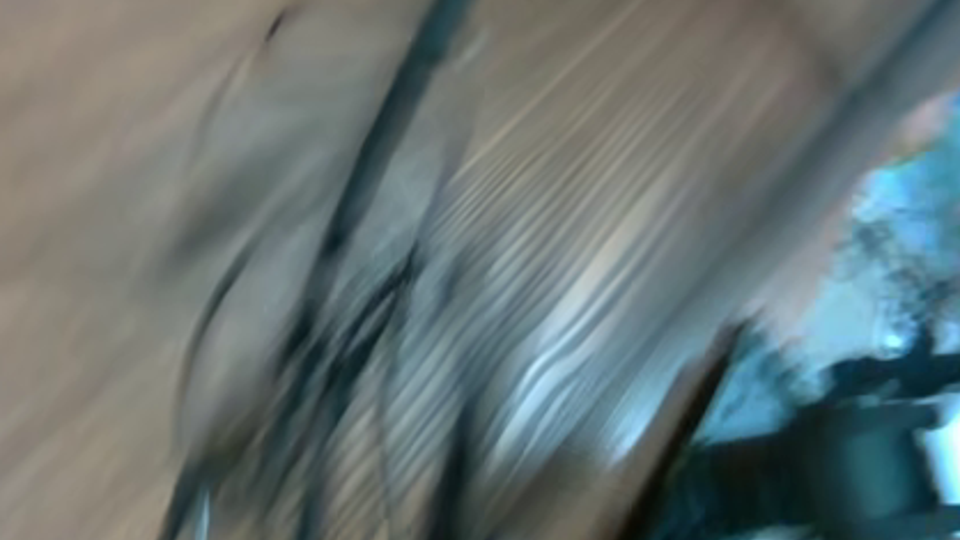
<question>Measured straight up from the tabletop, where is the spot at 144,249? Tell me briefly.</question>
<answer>Its height is 0.0 cm.</answer>
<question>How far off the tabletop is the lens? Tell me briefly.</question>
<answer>It's 35.8 cm up.</answer>
